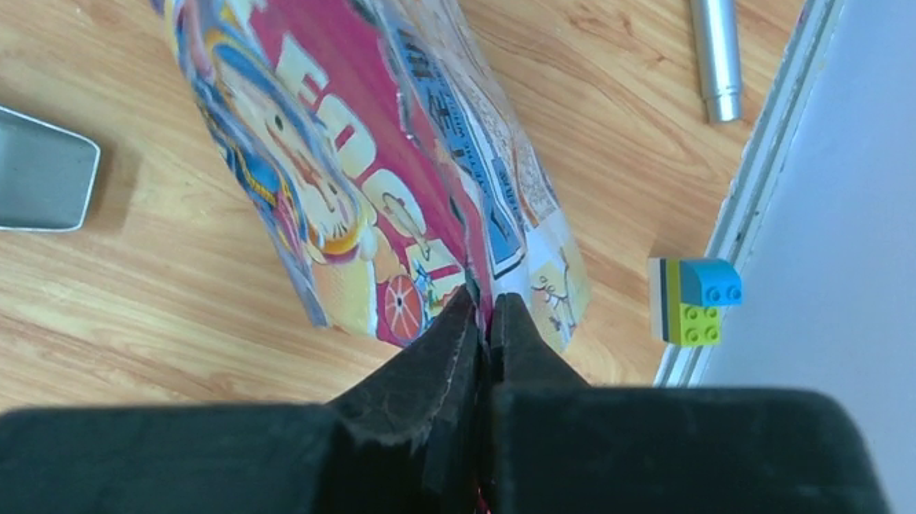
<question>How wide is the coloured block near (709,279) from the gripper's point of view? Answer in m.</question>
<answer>0.039 m, roughly.</answer>
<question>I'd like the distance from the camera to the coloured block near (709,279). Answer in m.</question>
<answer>About 0.401 m from the camera.</answer>
